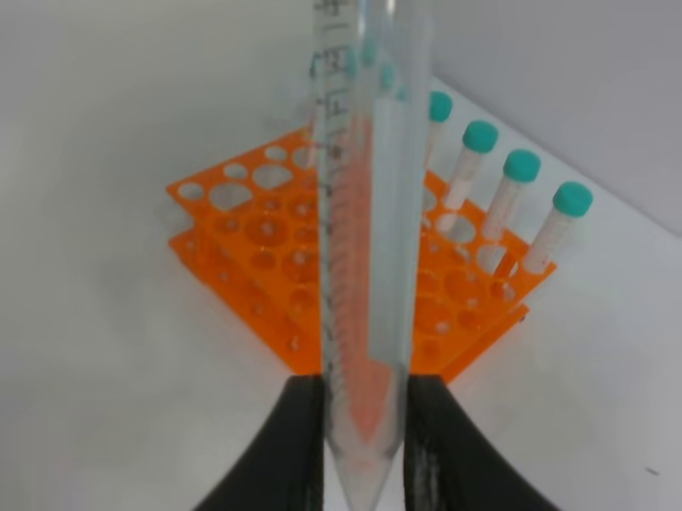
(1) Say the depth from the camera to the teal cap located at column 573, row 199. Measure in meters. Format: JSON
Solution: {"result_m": 0.387}
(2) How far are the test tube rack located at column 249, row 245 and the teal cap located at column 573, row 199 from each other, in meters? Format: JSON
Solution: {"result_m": 0.196}
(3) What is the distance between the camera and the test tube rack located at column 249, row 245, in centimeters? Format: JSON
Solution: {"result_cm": 39.7}
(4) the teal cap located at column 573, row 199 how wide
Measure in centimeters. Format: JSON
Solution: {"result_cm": 2.0}
